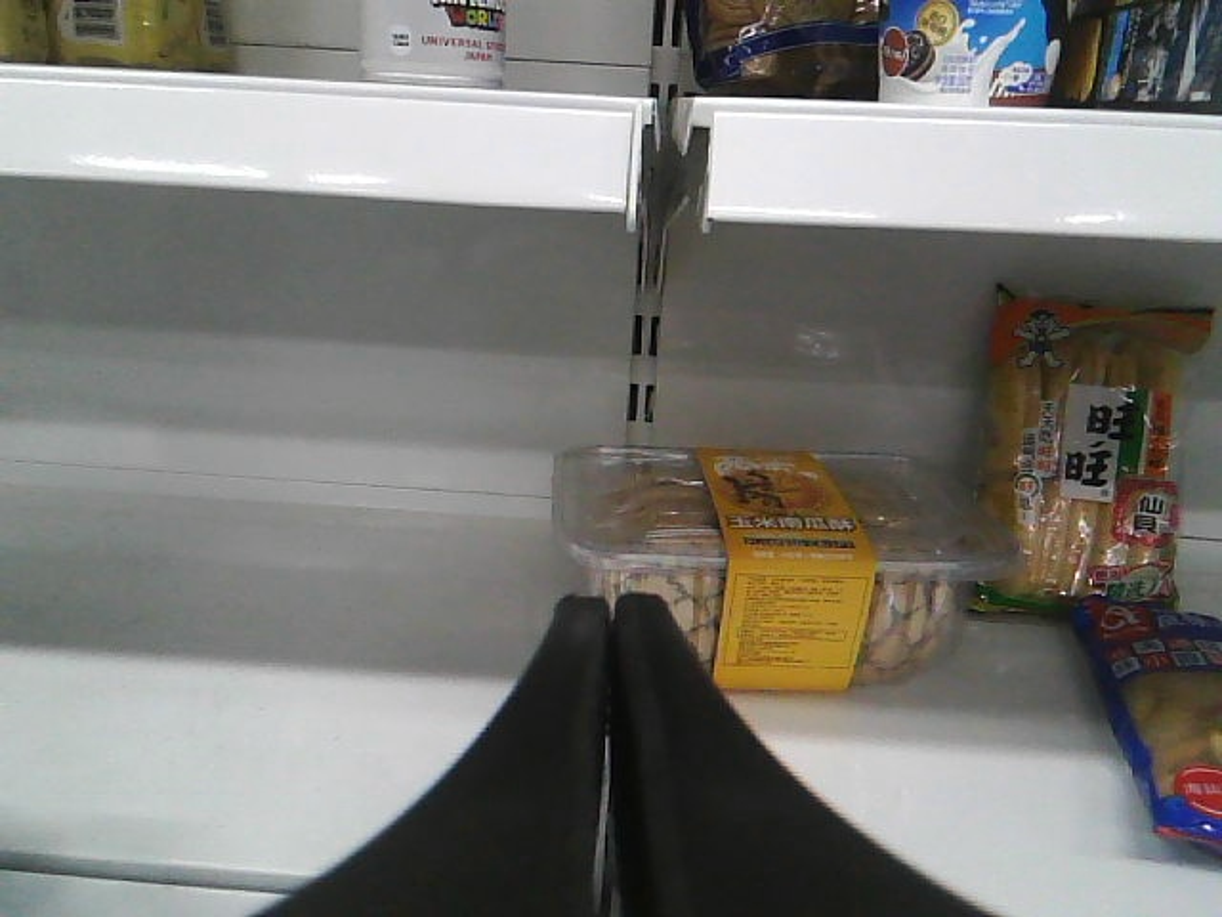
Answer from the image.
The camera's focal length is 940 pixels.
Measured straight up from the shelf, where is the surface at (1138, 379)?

14.3 cm.

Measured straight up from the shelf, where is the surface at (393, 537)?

0.0 cm.

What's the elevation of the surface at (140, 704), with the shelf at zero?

0.0 cm.

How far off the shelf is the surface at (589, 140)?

28.4 cm.

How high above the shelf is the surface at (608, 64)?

31.1 cm.

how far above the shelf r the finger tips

22.9 cm.

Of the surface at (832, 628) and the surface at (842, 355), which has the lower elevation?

The surface at (832, 628).

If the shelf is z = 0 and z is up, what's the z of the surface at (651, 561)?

8.2 cm.

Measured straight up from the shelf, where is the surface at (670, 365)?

12.1 cm.

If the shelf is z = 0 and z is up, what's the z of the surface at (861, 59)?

31.5 cm.

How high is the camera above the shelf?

29.8 cm.

